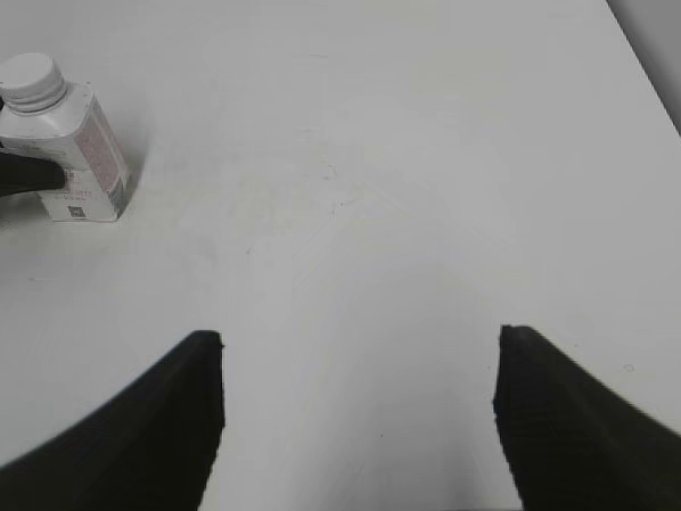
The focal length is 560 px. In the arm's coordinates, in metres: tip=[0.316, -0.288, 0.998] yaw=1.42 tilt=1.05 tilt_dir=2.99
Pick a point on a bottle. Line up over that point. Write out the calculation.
Bottle: at (51, 116)
Where the gripper would land: below the picture
Offset right in the picture ≈ -0.199 m
Offset up in the picture ≈ 0.245 m
Picture right, in the arm's axes = (cos(yaw), sin(yaw)) = (cos(1.42), sin(1.42)) = (0.150, 0.989)
Picture up, in the arm's axes = (-sin(yaw), cos(yaw)) = (-0.989, 0.150)
Move = offset right × picture right + offset up × picture up = -0.199 × (0.150, 0.989) + 0.245 × (-0.989, 0.150) = (-0.272, -0.160) m
Goal = tip + move = (0.316, -0.288) + (-0.272, -0.160) = (0.044, -0.448) m
Distance to move = √((-0.272)² + (-0.160)²) = 0.316 m
Already lined up (within 0.02 m)? 0.316 ≥ 0.02, so no
